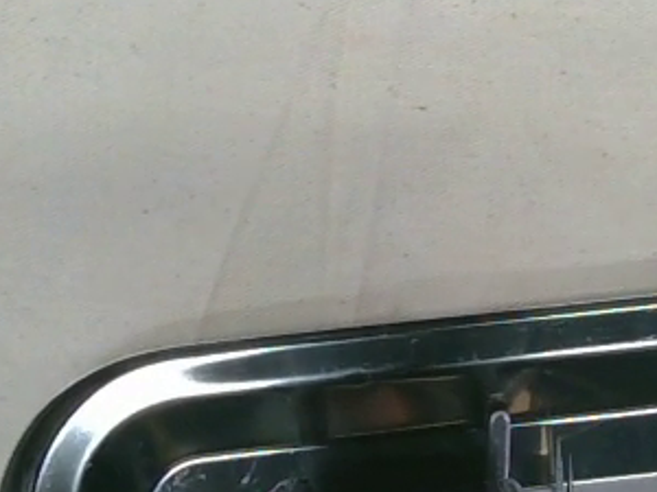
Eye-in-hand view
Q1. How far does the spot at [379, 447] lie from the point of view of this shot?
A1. Around 152 mm

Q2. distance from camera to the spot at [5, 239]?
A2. Around 162 mm

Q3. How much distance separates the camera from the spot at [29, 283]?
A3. Around 161 mm

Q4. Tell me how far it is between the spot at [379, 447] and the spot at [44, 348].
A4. Around 63 mm

